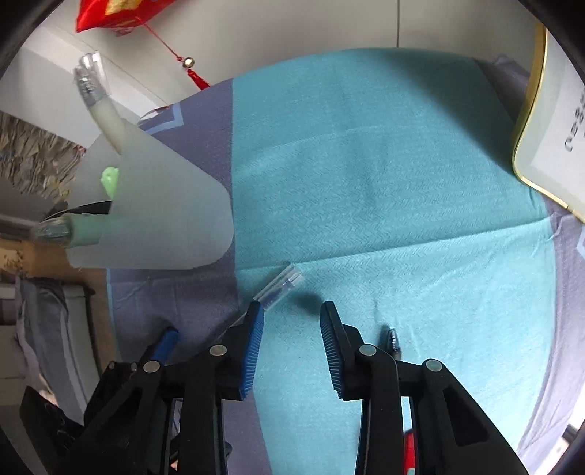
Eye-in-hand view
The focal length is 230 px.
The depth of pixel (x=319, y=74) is 151 mm.
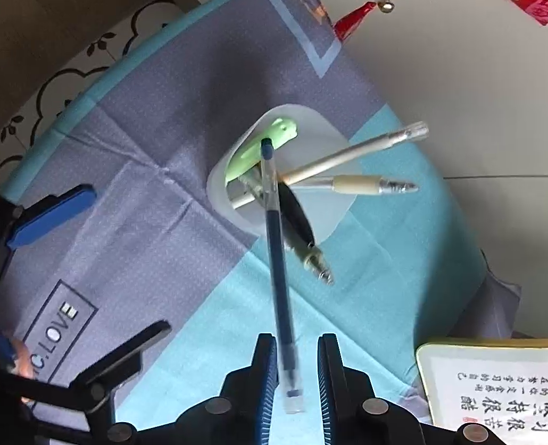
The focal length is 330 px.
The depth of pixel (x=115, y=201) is 222 mm.
